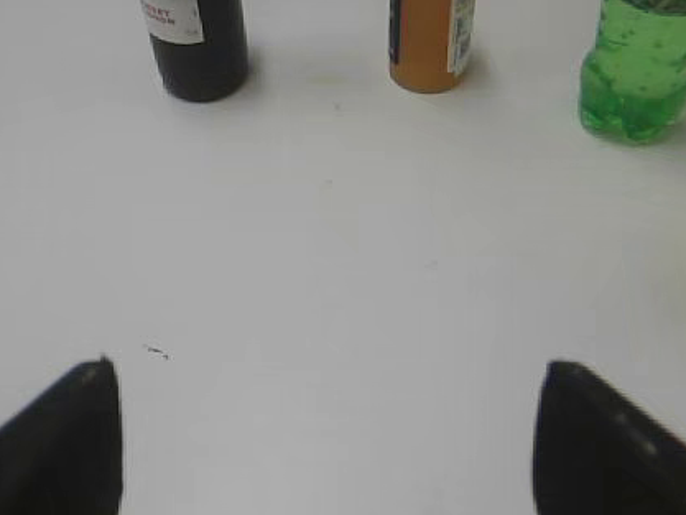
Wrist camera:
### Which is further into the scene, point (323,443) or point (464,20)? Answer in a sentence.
In terms of distance to the camera, between point (323,443) and point (464,20) the larger belongs to point (464,20).

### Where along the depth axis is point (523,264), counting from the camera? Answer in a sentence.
In camera coordinates, point (523,264) has a depth of 0.432 m.

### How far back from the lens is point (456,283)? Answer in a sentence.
The depth of point (456,283) is 0.426 m.

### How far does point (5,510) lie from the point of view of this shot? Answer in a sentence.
The depth of point (5,510) is 0.081 m.

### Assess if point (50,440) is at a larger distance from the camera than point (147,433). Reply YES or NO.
NO.

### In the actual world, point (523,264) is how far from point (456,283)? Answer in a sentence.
The distance separating point (523,264) and point (456,283) is roughly 0.038 m.

